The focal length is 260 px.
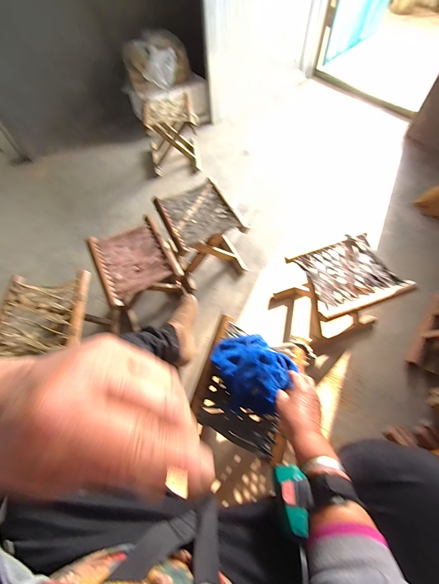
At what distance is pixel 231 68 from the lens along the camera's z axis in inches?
56.38

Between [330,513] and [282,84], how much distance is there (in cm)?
213.2

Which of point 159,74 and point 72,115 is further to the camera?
point 72,115

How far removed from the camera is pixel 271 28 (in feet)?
4.596

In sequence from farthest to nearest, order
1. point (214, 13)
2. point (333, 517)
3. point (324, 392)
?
point (214, 13)
point (324, 392)
point (333, 517)

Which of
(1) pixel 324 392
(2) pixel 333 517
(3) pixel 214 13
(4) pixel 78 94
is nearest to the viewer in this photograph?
(2) pixel 333 517

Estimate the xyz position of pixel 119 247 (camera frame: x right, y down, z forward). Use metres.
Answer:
(-0.314, -0.141, 0.809)

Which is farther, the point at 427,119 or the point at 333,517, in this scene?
the point at 427,119

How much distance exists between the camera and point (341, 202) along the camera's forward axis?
1.255m

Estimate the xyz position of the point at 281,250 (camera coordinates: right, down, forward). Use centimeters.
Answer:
(25.6, -17.2, 106.2)

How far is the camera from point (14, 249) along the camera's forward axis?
1101 millimetres

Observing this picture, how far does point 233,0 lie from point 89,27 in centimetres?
68.7

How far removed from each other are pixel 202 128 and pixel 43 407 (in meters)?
1.735

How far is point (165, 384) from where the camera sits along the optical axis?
0.140 m

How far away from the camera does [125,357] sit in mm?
147

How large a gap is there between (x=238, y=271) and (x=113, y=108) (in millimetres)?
1225

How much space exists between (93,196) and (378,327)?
1367mm

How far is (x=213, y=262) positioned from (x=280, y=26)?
4.774 ft

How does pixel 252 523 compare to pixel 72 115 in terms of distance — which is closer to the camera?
pixel 252 523

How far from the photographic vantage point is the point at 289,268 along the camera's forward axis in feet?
3.310

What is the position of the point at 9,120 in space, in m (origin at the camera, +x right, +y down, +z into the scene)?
(-1.062, -0.868, 1.290)

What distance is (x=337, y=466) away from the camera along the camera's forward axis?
13.79 inches

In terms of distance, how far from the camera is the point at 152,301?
3.095 feet
